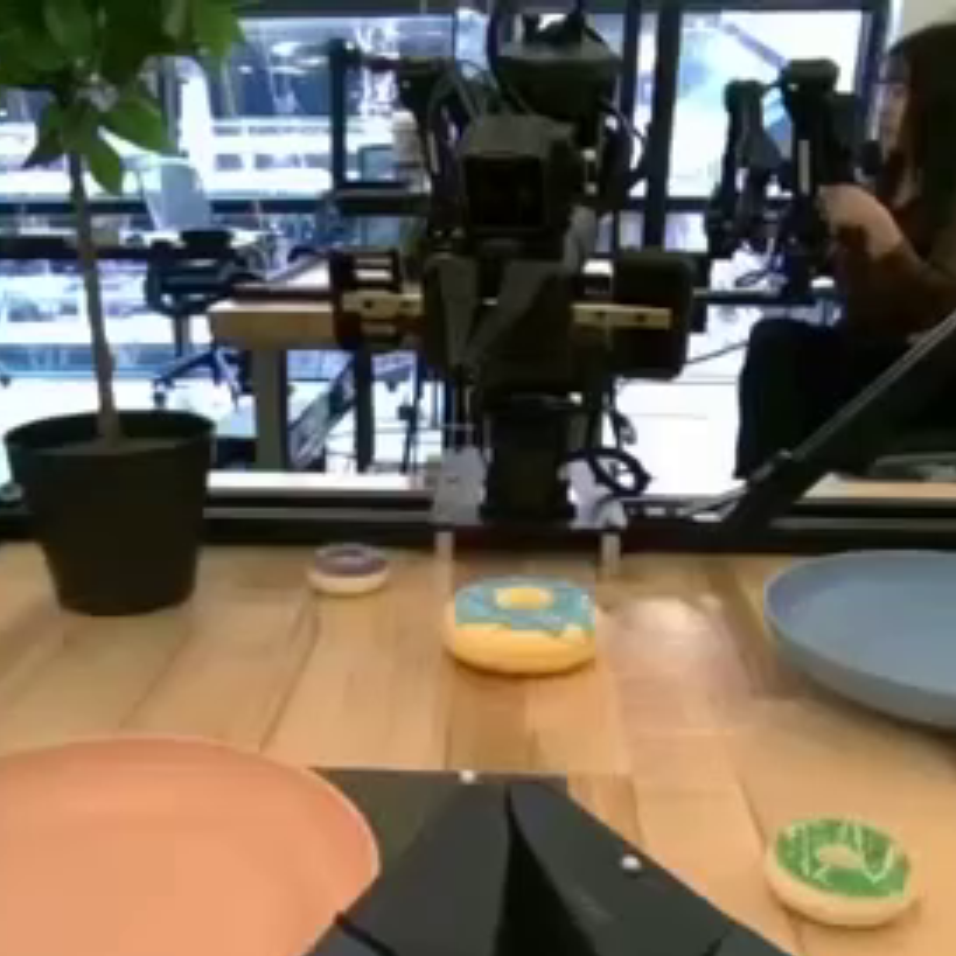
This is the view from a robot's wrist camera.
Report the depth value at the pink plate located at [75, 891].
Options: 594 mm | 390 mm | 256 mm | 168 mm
390 mm

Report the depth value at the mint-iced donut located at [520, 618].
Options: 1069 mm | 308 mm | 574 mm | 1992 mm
574 mm

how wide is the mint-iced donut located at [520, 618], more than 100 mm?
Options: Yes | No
No

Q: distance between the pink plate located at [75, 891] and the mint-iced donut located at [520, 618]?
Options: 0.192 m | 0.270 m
0.270 m

